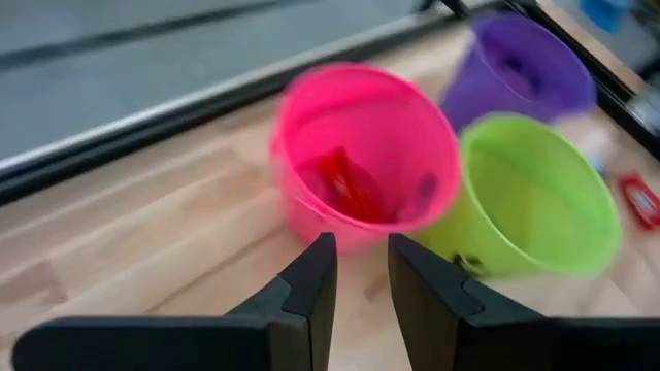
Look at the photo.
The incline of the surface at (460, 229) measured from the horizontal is 81 deg.
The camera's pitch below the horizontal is 60 deg.
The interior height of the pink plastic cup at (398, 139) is 109 millimetres.
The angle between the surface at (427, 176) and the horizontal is 84 deg.
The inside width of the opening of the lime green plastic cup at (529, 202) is 139 millimetres.
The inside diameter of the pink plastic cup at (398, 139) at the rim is 139 millimetres.
